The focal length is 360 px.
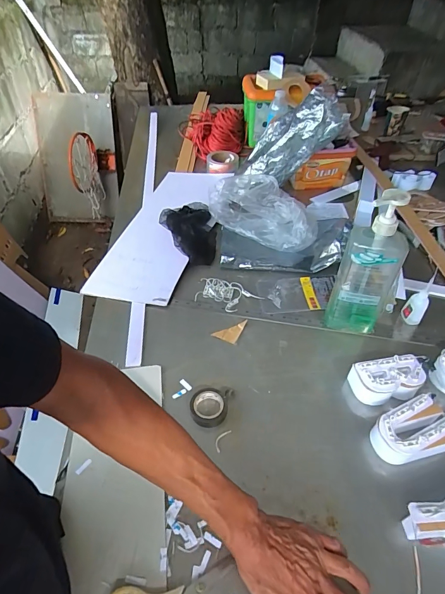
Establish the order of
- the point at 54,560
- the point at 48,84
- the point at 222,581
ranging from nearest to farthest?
1. the point at 54,560
2. the point at 222,581
3. the point at 48,84

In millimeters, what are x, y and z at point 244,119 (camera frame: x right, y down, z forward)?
(83, -659, 1329)

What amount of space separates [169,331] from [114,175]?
1.665 metres

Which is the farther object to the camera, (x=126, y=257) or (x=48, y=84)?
(x=48, y=84)

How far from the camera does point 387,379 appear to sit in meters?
0.585

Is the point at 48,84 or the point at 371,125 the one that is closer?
the point at 371,125

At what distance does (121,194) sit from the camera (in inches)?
84.92

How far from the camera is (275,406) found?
605mm

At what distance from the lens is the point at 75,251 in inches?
81.86

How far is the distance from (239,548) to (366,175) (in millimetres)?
1097

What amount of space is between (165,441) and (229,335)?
33.8cm

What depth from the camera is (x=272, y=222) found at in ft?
2.871

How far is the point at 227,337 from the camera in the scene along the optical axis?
0.696m

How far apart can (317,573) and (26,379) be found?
368 millimetres

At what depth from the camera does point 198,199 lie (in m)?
0.937

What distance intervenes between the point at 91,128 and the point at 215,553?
2.201m

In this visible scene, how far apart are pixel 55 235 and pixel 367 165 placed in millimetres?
1748

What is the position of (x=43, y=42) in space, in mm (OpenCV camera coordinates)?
(-1061, -1506, 2118)

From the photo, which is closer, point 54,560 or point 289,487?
point 54,560

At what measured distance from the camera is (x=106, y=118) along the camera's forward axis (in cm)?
204.2

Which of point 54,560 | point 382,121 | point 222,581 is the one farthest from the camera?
point 382,121

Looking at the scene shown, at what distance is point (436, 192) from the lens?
1.098 meters

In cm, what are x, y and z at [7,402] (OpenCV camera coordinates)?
(-17.4, 8.5, 29.0)
